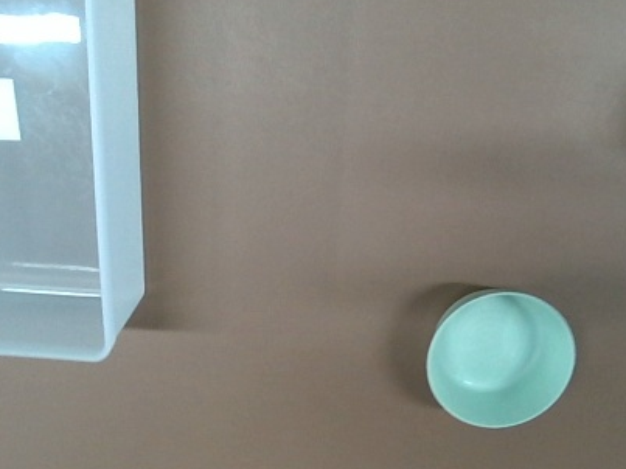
Distance of the point at (376, 361) from the lens? Answer in cm. Digits only.
51.7
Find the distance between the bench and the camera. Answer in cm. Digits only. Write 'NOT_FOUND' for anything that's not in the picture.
NOT_FOUND
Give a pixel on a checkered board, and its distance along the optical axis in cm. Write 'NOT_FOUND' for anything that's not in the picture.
NOT_FOUND
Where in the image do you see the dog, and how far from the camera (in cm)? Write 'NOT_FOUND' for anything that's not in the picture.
NOT_FOUND
